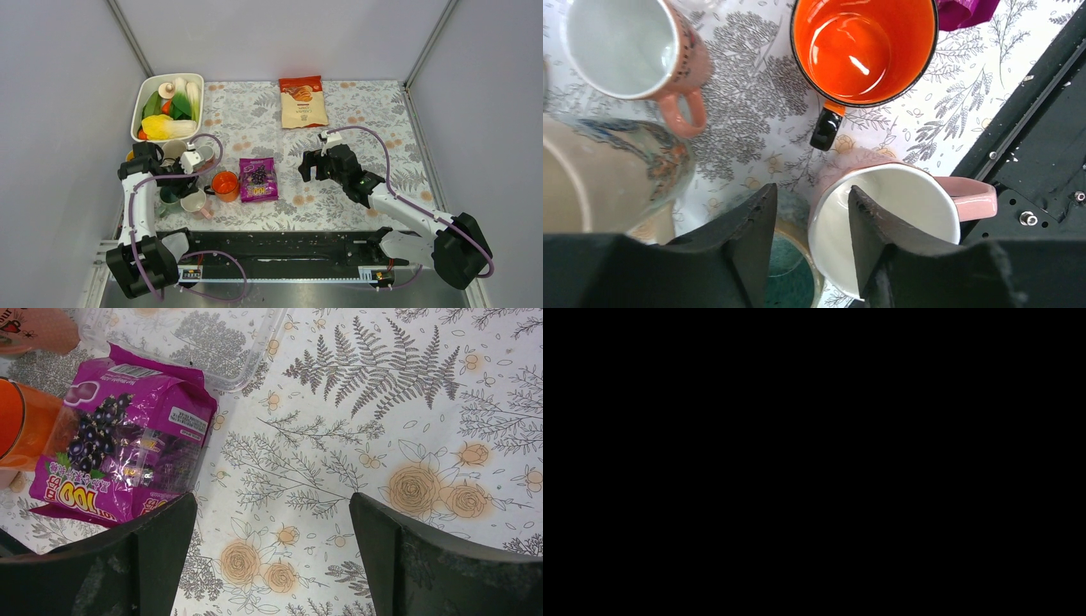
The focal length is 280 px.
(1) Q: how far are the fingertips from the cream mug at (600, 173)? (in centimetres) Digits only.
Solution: 10.5
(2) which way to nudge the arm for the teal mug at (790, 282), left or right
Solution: left
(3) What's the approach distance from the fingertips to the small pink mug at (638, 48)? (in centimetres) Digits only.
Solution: 12.1
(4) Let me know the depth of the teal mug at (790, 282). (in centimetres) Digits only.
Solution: 25.5
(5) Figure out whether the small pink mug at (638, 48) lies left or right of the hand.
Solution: left
